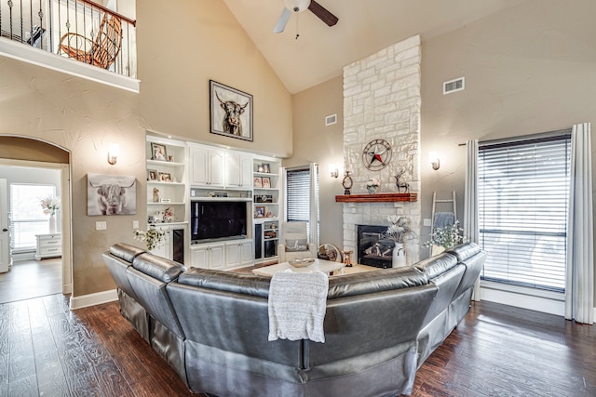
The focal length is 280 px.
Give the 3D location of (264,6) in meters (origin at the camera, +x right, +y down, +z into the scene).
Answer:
(-0.65, -3.71, 5.38)

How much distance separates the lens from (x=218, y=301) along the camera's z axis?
5.85 ft

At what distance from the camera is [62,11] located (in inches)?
240

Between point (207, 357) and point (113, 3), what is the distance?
6801 millimetres

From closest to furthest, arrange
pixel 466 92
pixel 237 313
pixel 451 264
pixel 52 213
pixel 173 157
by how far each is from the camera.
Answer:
pixel 237 313, pixel 451 264, pixel 466 92, pixel 173 157, pixel 52 213

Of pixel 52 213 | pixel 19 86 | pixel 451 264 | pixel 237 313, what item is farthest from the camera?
pixel 52 213

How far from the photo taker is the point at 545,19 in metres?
3.68

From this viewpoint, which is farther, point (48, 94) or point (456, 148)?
point (456, 148)

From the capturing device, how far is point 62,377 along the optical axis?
232 centimetres

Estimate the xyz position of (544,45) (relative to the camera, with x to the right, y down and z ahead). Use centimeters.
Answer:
(326, -204, 370)

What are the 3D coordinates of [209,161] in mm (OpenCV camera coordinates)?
(-1778, -753, 5645)

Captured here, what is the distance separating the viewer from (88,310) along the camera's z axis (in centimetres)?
379

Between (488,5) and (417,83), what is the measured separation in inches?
52.0

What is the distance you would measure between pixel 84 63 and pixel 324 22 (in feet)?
12.2

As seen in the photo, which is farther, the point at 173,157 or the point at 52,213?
the point at 52,213

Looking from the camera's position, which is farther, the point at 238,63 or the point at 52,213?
the point at 52,213

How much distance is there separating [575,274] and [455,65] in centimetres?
336

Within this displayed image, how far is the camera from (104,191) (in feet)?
13.6

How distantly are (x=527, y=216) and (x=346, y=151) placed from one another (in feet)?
10.5

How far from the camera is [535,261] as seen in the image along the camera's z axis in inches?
151

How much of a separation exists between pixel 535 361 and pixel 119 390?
352 centimetres

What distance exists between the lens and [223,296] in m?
1.78

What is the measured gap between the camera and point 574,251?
339 cm
